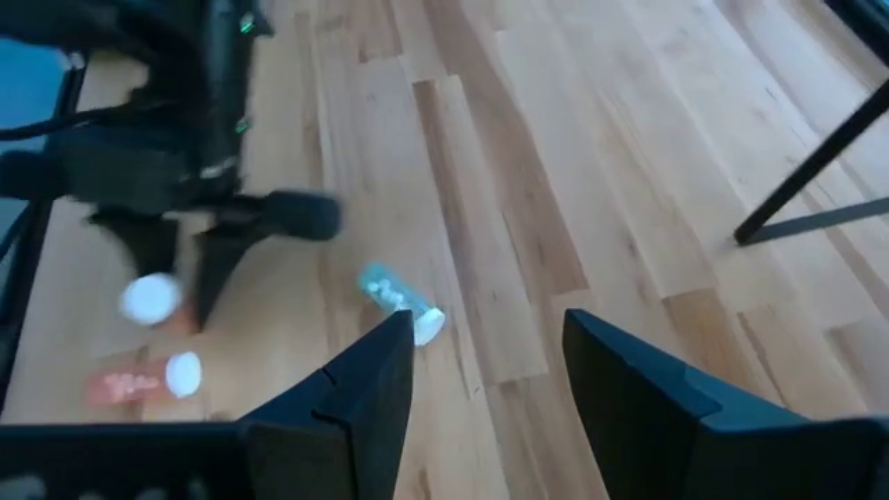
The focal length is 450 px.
Which direction should a lid resting on the bottle located at (384, 286) be shifted in the image to cover the cap located at (153, 293) instead, left or right? left
One person says the bottle located at (384, 286) is left of the cap located at (153, 293) in the camera view; another says right. Which word did the mistaken person use: right or left? left
